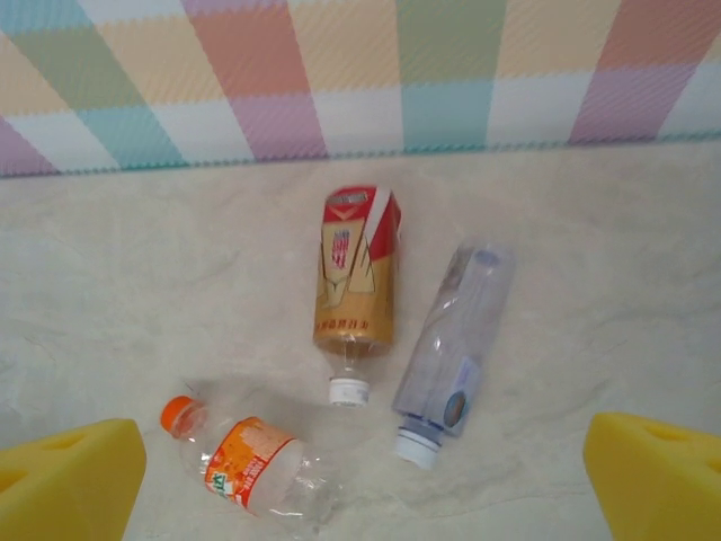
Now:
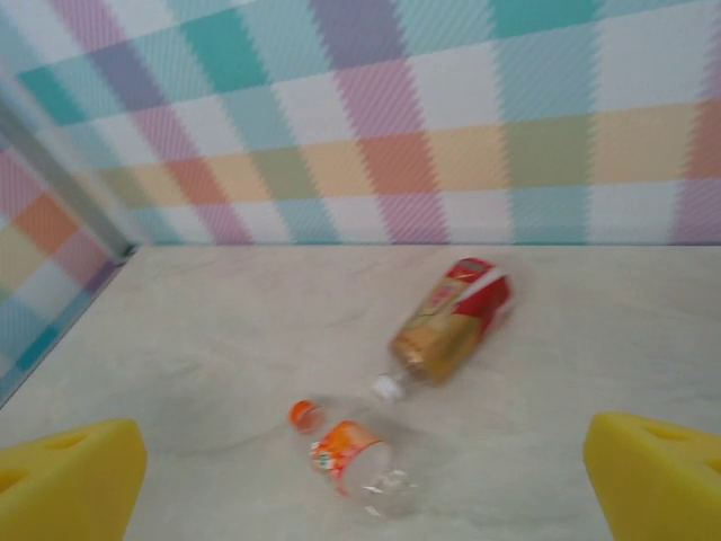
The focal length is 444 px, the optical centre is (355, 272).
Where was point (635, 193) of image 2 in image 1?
[544, 87]
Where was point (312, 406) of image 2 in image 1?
[192, 404]
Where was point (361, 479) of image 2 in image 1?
[273, 496]
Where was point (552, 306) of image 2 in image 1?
[460, 229]
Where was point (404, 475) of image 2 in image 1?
[322, 463]
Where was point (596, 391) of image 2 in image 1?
[518, 326]
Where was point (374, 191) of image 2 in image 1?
[224, 92]
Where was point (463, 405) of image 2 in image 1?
[377, 364]
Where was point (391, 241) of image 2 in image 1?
[255, 159]
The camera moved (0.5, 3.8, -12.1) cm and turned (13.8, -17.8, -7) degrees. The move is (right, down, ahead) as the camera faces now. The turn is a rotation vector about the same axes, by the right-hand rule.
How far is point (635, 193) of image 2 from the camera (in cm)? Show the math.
Match in image 1: (544, 87)
Lens distortion: small
With the camera's turn undone = (544, 87) rotated by (-13.8, 17.8, 7) degrees = (736, 214)
Disparity in x = 736 − 635 = 101 px
Pixels from centre = 736 − 355 = 381 px
Depth = (focal length × move right − pixels from centre × move ahead) / disparity = (444 × 0.5 − 381 × (-12.1)) / 101 = (222 − (-4610.1)) / 101 = 4832.1 / 101 = 47.8 cm
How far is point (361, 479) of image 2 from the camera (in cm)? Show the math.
Match in image 1: (273, 496)
Lens distortion: small
With the camera's turn undone = (273, 496) rotated by (-13.8, 17.8, 7) degrees = (372, 640)
Disparity in y = 640 − 479 = 161 px
Pixels from centre = 640 − 272 = 368 px
Depth = (focal length × move down − pixels from centre × move ahead) / disparity = (444 × 3.8 − 368 × (-12.1)) / 161 = (1687.2 − (-4452.8)) / 161 = 6140 / 161 = 38.1 cm
